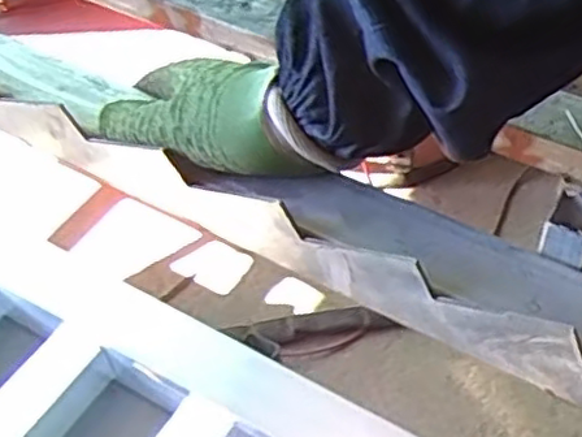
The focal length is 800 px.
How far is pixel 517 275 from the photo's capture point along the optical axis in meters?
0.41

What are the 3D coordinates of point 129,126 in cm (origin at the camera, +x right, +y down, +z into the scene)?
(-9.5, -5.4, 47.8)

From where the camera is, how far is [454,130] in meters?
0.40

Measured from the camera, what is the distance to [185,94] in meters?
0.46

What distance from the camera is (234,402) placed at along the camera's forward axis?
0.35 meters

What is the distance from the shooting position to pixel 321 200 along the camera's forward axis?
461mm

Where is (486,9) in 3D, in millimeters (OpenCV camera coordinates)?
(96, -102, 390)

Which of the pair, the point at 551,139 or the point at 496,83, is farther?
the point at 551,139

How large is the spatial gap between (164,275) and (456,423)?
574mm

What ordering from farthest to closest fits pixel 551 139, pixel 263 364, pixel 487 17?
pixel 551 139 > pixel 487 17 > pixel 263 364

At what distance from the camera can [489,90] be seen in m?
0.40

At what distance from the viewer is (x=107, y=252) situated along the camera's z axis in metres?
0.40

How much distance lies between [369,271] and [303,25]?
0.441 feet

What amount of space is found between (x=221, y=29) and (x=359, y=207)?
9.68 inches

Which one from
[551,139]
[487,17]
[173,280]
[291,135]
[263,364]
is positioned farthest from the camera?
[173,280]

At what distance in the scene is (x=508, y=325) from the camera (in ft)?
1.26

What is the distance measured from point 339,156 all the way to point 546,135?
157mm

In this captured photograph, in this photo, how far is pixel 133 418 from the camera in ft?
1.29

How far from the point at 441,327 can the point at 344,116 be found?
4.83 inches

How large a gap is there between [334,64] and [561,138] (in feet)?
0.64

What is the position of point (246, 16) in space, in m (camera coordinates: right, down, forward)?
(-0.035, -0.157, 0.625)

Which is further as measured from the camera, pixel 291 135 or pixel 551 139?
pixel 551 139

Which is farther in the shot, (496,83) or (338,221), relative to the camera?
(338,221)
